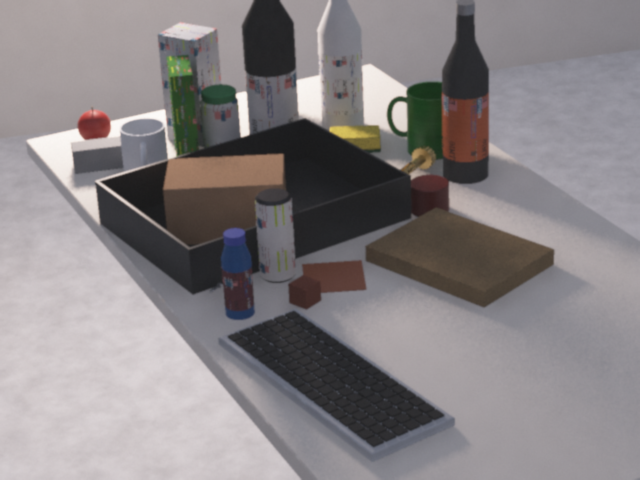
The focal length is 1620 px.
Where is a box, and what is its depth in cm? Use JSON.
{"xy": [460, 256], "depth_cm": 239.0}
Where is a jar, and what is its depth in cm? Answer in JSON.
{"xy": [219, 114], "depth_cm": 274.3}
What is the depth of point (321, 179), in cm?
270.6
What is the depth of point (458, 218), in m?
2.501
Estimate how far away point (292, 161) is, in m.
2.773
